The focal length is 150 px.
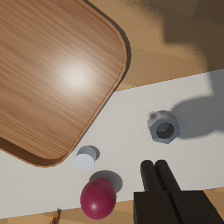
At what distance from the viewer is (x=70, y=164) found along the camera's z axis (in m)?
0.249

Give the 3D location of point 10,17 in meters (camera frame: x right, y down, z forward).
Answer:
(-0.119, -0.111, 0.177)

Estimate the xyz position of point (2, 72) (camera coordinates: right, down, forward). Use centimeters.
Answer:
(-14.3, -5.2, 20.0)

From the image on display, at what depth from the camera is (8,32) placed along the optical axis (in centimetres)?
18.3

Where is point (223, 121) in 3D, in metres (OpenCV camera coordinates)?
(0.164, 0.013, 0.210)

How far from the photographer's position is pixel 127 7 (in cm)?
17.2

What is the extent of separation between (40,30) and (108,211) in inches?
10.06

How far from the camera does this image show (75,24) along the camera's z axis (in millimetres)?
176

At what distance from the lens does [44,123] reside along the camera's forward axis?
8.73 inches

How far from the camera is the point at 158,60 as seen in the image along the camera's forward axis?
189 millimetres

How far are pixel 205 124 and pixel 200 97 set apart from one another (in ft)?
0.144

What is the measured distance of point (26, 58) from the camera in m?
0.192

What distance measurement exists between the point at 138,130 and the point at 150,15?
151mm

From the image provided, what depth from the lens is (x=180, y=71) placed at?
0.630ft

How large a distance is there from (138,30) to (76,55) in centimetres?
8.3

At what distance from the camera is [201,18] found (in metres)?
0.171

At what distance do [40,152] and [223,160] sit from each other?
296mm

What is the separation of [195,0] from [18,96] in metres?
0.252
